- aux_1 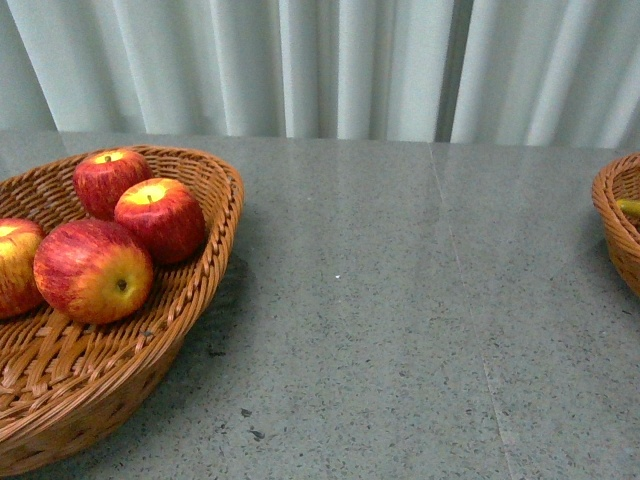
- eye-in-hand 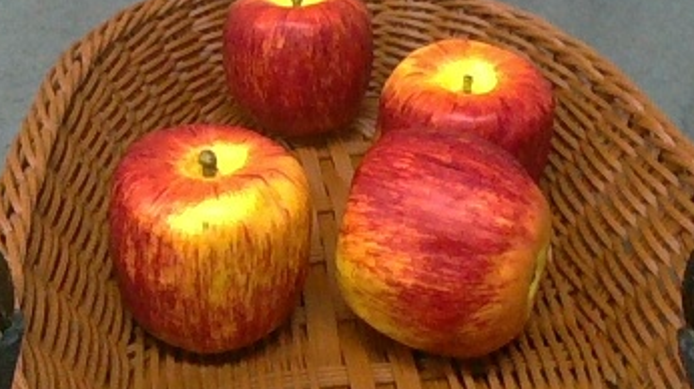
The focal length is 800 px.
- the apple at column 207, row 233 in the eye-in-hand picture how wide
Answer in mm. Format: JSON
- {"answer_mm": 62}
